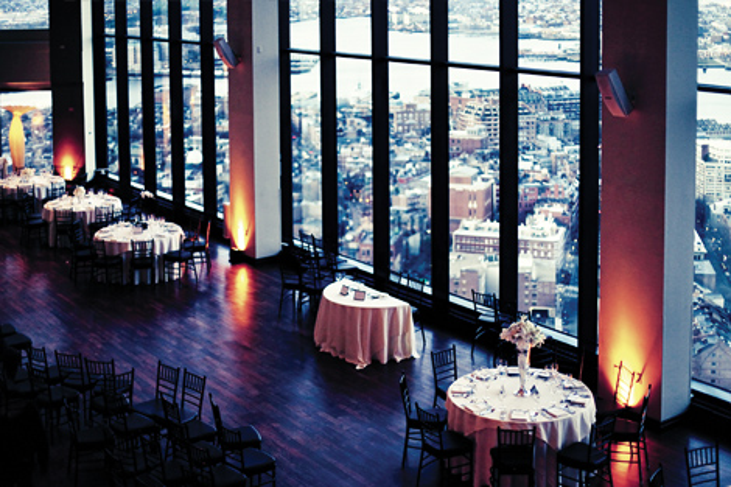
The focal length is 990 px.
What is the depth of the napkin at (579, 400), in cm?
881.2
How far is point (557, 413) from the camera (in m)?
8.590
